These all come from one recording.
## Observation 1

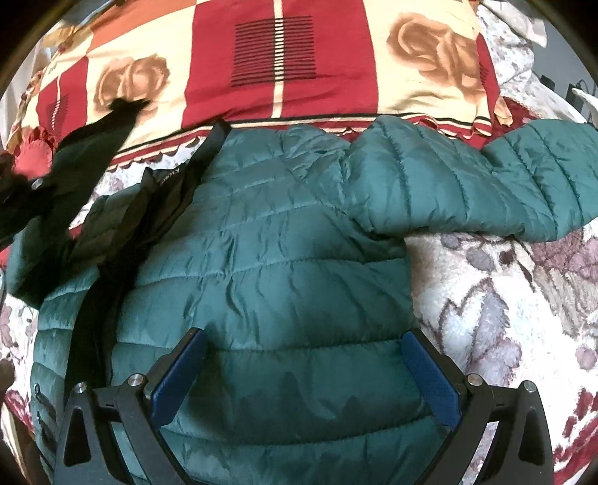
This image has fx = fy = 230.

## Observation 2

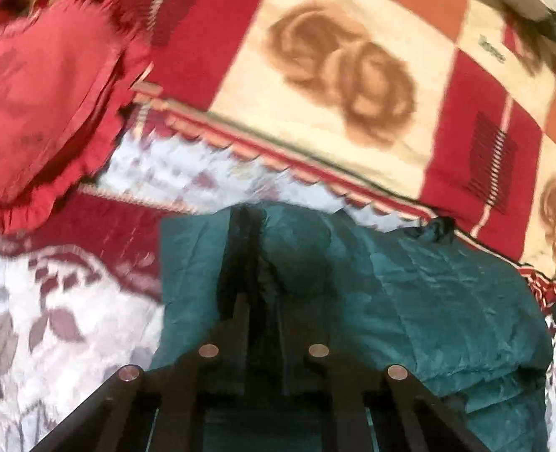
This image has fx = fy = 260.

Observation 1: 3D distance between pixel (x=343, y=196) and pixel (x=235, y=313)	106 mm
